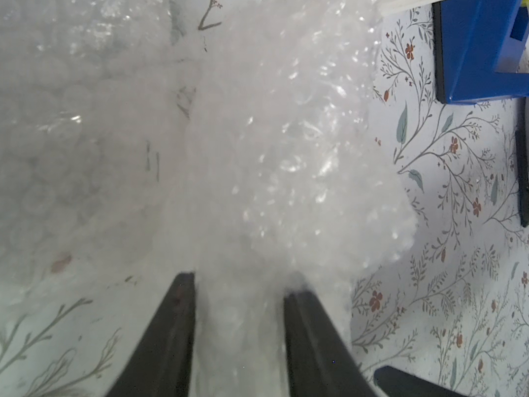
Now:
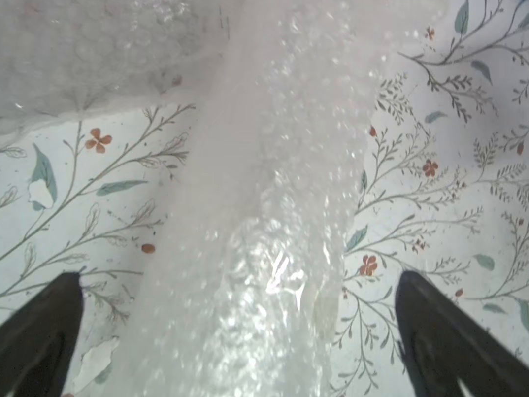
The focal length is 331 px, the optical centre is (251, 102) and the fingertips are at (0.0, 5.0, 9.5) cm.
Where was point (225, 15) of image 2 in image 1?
[155, 150]
